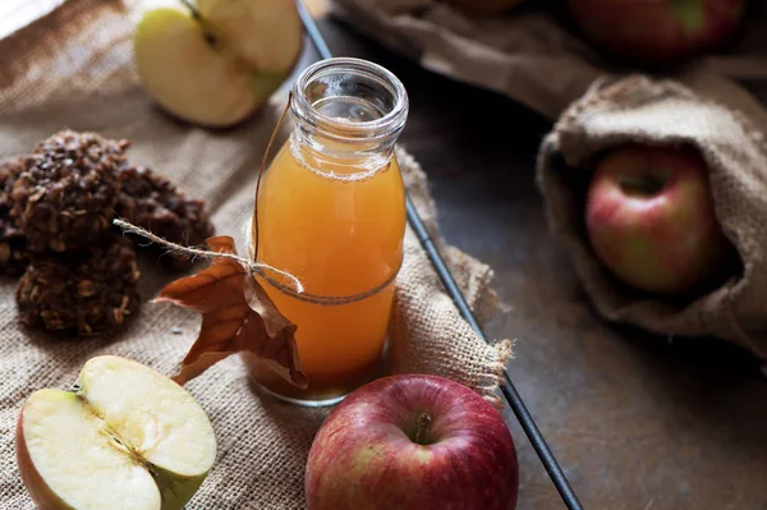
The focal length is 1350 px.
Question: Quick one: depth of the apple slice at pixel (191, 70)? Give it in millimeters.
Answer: The camera is 604 mm from the apple slice at pixel (191, 70).

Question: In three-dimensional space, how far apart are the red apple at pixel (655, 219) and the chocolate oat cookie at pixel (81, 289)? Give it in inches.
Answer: Estimated: 9.4 in.

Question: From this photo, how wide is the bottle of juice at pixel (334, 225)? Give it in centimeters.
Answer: My estimate is 5.0 cm.

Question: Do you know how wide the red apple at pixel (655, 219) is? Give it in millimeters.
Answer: I'd put it at 69 mm.

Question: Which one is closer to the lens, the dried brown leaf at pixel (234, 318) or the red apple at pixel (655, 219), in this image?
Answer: The nearer one is the dried brown leaf.

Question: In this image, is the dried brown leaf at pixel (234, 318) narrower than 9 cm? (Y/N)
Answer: Y

